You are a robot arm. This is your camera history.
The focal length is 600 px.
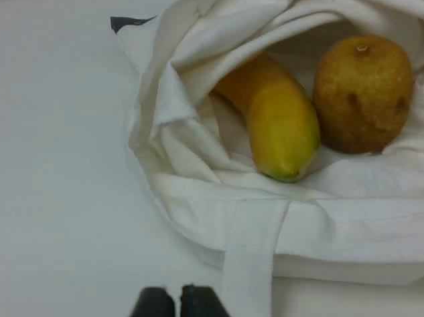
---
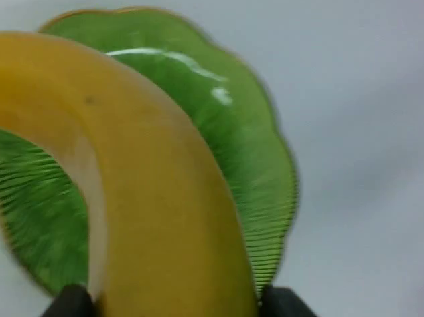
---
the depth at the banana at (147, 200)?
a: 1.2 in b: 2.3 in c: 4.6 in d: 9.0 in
c
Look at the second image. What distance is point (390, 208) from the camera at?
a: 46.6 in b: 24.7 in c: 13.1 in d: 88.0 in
b
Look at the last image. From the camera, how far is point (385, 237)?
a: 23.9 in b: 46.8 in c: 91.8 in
a
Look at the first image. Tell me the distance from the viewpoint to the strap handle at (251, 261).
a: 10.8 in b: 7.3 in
a
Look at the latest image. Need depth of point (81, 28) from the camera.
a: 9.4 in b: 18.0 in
b
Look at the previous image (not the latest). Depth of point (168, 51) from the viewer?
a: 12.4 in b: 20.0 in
a
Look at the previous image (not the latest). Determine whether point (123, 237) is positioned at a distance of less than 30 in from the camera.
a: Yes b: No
a
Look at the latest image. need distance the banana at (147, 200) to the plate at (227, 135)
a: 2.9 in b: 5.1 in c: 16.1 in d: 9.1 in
c
